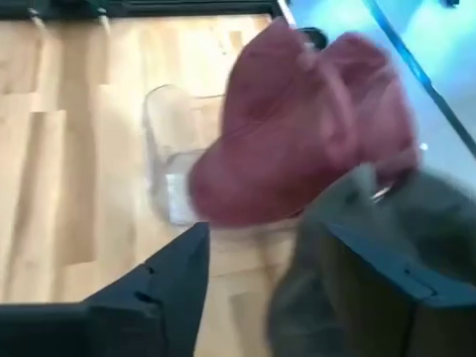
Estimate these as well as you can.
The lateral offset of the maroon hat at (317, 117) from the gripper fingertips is 0.059 metres right.
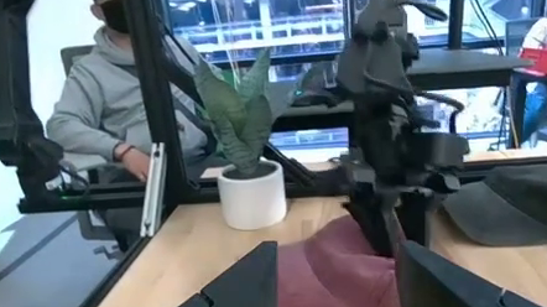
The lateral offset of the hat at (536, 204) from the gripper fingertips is 0.260 metres right.
